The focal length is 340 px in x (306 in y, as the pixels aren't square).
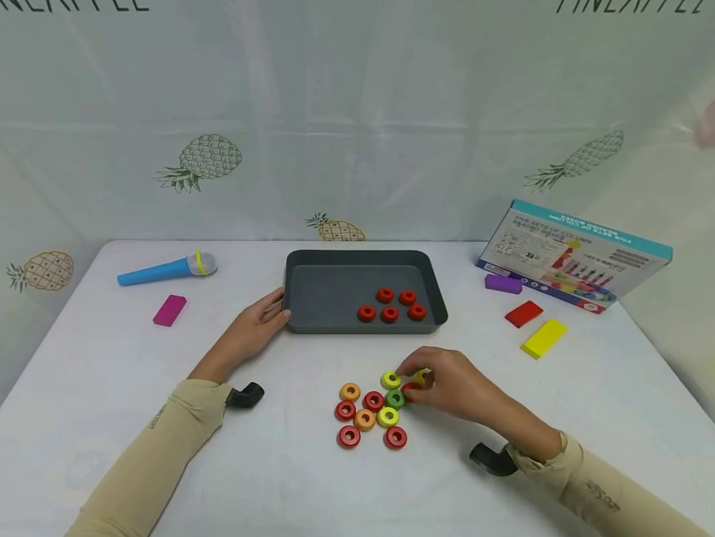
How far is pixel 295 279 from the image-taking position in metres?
0.632

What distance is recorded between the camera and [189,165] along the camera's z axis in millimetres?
520

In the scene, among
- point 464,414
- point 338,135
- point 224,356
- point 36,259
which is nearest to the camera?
point 464,414

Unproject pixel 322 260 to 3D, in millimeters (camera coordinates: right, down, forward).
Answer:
(-68, -16, 655)

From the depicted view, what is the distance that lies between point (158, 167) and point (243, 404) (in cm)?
41.9

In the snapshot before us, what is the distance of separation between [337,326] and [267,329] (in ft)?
0.414

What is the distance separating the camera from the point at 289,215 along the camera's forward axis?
65.1 centimetres

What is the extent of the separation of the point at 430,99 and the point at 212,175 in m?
0.351

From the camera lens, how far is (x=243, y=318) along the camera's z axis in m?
0.485

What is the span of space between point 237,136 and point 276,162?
0.236ft

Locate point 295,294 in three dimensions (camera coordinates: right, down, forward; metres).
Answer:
(-0.114, 0.053, 0.615)

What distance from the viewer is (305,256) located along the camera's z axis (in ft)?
2.112

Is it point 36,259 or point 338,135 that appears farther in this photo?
point 36,259

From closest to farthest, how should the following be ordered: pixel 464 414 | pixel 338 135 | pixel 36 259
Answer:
pixel 464 414 < pixel 338 135 < pixel 36 259

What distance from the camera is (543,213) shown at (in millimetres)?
588

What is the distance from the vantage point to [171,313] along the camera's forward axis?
552mm

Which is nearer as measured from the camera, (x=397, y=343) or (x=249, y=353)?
(x=249, y=353)

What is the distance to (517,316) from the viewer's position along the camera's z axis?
626mm

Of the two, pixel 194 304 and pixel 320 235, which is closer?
pixel 194 304

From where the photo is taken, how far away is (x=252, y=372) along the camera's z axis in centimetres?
50.6

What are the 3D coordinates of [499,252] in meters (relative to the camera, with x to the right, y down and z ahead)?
(0.258, -0.032, 0.663)

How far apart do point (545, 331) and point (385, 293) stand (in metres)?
0.273

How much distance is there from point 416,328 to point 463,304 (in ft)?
0.343
